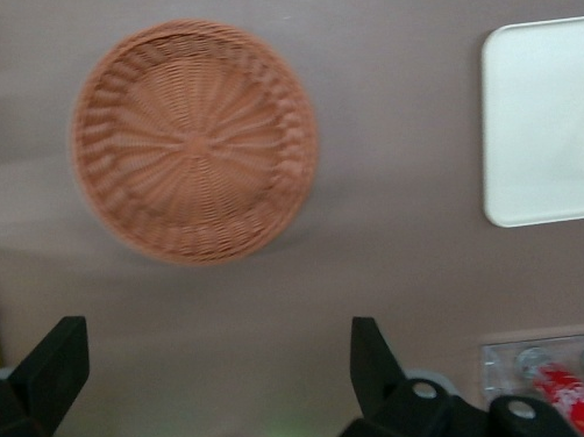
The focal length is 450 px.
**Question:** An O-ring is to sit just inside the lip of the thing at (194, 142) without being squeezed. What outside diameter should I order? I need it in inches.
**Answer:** Roughly 10.8 inches

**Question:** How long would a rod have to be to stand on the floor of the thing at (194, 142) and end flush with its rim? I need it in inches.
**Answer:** Roughly 1.8 inches

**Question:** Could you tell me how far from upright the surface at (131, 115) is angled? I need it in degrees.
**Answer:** Roughly 87°

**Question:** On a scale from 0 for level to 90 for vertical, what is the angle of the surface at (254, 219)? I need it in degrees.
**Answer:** Roughly 47°

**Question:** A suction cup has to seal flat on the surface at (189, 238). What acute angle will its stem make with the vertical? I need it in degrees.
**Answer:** Roughly 47°

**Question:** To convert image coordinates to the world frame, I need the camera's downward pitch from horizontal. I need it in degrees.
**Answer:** Roughly 73°

